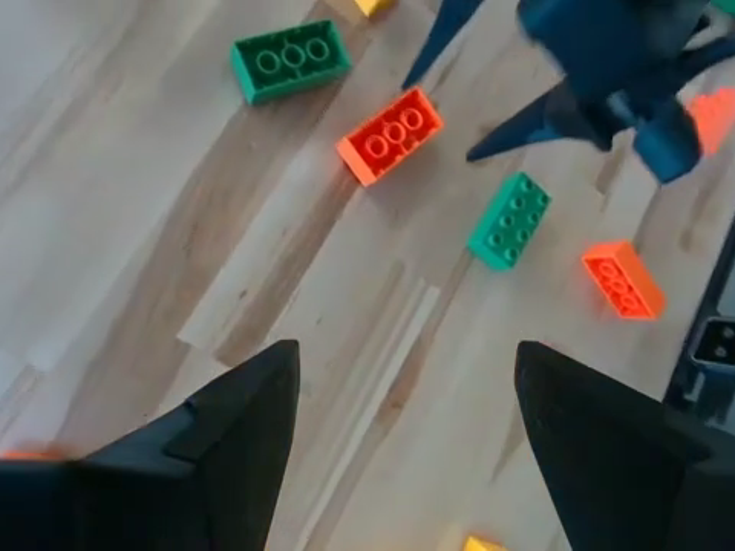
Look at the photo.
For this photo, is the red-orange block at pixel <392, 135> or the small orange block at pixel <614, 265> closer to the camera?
the red-orange block
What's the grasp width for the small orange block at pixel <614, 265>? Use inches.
1.4 in
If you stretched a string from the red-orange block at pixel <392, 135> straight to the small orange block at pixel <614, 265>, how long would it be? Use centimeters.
19.6 cm
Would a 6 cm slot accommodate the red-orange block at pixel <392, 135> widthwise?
yes
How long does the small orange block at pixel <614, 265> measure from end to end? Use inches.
2.8 in
